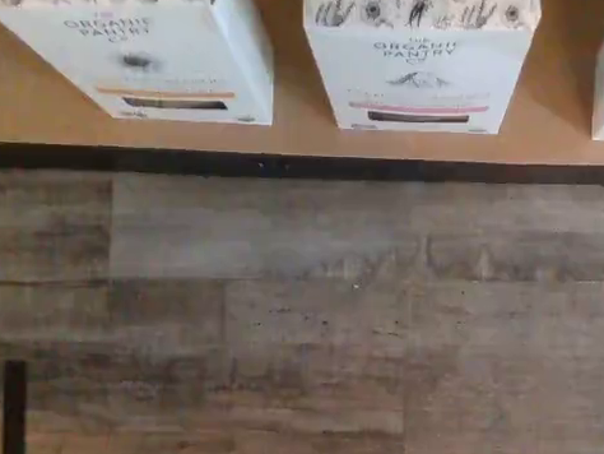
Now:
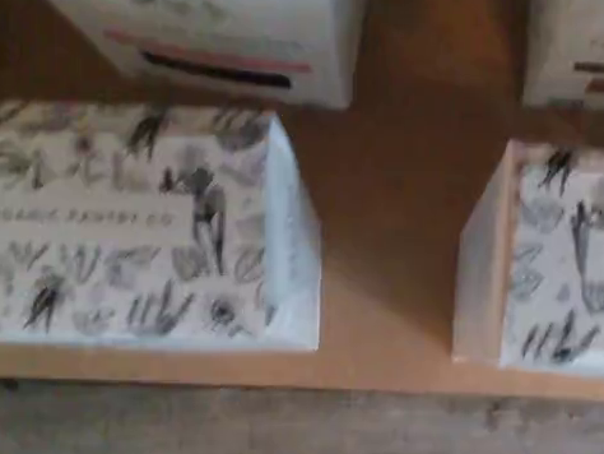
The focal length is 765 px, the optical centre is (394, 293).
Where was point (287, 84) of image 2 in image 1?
out of view
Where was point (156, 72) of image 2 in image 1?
out of view
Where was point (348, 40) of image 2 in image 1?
out of view
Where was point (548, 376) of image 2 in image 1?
out of view
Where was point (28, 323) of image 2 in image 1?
[408, 23]
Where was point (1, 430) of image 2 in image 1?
[263, 212]
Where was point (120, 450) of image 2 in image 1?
[345, 227]
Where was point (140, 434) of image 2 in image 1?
[358, 216]
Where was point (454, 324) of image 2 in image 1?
[594, 113]
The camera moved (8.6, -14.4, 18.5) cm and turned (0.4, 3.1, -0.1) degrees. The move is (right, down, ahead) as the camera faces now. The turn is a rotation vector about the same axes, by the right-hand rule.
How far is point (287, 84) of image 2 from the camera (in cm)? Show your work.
In image 1: out of view, so can't triangulate
Depth: about 36.7 cm
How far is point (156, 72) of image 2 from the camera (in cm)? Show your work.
In image 1: out of view, so can't triangulate
Depth: about 37.8 cm
